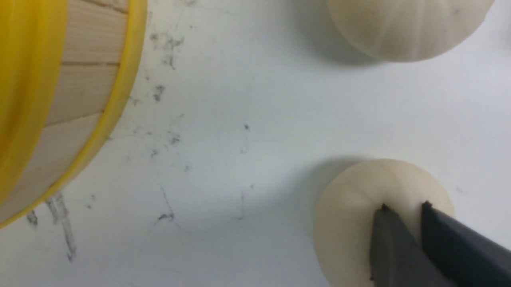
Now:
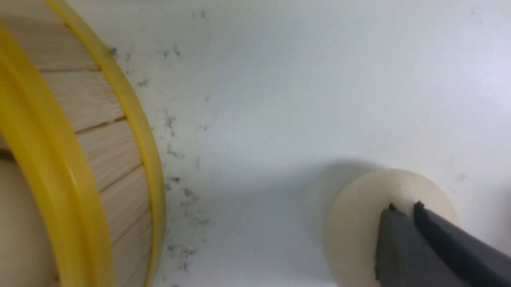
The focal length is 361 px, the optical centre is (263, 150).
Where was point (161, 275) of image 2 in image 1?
[144, 67]
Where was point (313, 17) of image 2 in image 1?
out of view
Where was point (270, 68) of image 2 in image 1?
out of view
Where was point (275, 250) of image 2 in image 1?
[273, 31]
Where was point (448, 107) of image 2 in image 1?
out of view
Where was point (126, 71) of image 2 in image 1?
out of view
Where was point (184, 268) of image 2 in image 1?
[170, 59]
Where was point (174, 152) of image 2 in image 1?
out of view
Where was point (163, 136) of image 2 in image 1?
out of view
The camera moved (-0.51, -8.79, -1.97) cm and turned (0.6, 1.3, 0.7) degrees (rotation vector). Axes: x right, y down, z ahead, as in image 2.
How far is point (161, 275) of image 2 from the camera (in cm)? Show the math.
Match in image 1: (144, 67)
Lens distortion: small
Corrected for the turn = (144, 67) rotated by (-0.6, -1.3, -0.7) degrees = (134, 72)
Disparity in y = 72 - 275 = -203 px
Pixels from centre = 72 - 150 = -78 px
Depth = (focal length * move down - pixels from centre * move ahead) / disparity = (361 * (-8.79) - (-78) * (-1.97)) / (-203) = (-3173.19 - 153.66) / (-203) = -3326.85 / (-203) = 16.4 cm
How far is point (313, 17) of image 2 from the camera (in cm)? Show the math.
Match in image 1: out of view, so can't triangulate
Depth: about 13.7 cm
